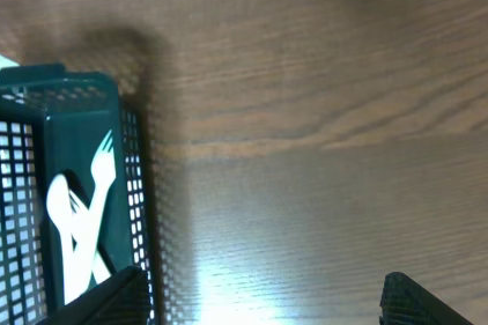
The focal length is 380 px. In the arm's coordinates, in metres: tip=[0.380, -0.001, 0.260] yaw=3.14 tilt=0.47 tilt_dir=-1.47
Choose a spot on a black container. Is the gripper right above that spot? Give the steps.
Black container: at (43, 112)
Spot straight below the gripper: (277, 208)
Gap right in the picture ≈ -0.226 m
Gap up in the picture ≈ 0.091 m
Picture right, in the arm's axes = (cos(yaw), sin(yaw)) = (cos(3.14), sin(3.14)) = (-1.000, 0.002)
Picture up, in the arm's axes = (-sin(yaw), cos(yaw)) = (-0.002, -1.000)
Move = gap right × picture right + gap up × picture up = -0.226 × (-1.000, 0.002) + 0.091 × (-0.002, -1.000) = (0.226, -0.091) m
New position = tip + move = (0.380, -0.001) + (0.226, -0.091) = (0.606, -0.092) m
Distance to move = √(0.226² + (-0.091)²) = 0.244 m
Lined up (within 0.02 m)? 0.244 ≥ 0.02, so no
